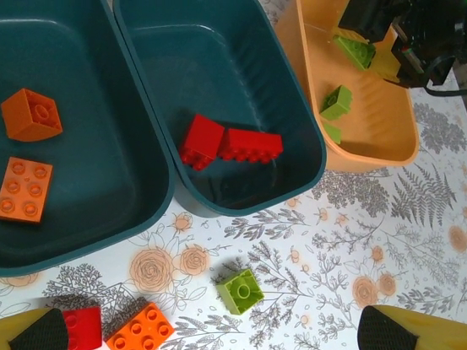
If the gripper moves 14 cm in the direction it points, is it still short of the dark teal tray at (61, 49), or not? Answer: yes
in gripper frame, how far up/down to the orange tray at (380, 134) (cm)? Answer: 4.0 cm down
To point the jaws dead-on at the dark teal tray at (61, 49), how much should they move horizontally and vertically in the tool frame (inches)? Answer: 5.6 in to the left; 2.7 in up
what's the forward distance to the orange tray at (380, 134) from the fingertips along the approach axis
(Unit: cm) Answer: around 37.3 cm
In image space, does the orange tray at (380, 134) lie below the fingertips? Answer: no
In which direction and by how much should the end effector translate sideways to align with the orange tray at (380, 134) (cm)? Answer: 23.5 cm to the right
